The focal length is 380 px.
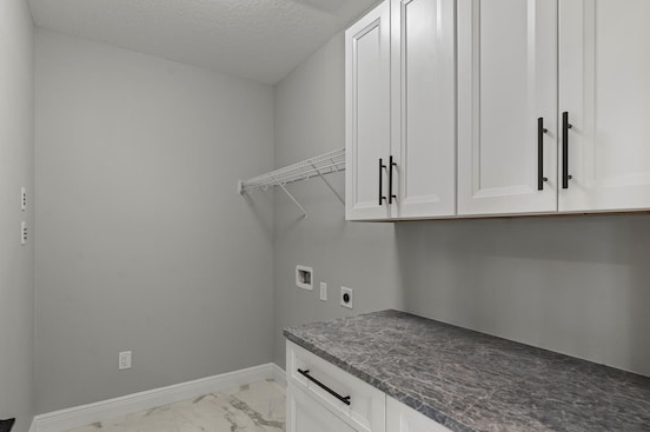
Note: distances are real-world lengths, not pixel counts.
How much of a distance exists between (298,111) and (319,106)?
30 centimetres

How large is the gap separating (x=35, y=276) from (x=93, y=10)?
1587 mm

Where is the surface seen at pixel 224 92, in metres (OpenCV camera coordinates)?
(-0.78, -0.96, 2.98)

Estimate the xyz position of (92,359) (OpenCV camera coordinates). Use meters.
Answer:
(-1.52, 0.94, 2.44)

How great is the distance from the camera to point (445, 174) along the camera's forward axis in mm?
1307

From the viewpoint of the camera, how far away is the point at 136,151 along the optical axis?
2.62 m

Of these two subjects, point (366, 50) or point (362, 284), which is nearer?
point (366, 50)

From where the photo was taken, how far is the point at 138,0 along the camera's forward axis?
2076 mm

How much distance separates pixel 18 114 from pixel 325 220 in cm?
172

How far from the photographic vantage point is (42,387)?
2290mm

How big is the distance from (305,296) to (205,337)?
0.84 m

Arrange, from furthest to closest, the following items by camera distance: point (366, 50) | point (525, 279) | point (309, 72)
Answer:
1. point (309, 72)
2. point (366, 50)
3. point (525, 279)

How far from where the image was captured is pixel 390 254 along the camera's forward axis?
2019 mm

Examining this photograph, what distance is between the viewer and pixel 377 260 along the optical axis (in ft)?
6.91

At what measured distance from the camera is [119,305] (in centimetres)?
254

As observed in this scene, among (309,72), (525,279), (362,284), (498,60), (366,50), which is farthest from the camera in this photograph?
(309,72)

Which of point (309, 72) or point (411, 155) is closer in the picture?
point (411, 155)

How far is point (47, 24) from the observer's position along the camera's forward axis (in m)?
2.29

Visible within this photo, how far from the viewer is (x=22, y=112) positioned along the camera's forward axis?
196 centimetres

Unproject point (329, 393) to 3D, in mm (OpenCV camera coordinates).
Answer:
(15, 625, 1311)

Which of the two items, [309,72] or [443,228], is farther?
[309,72]

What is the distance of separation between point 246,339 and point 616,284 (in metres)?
2.54

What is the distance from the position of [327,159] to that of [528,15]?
1224mm
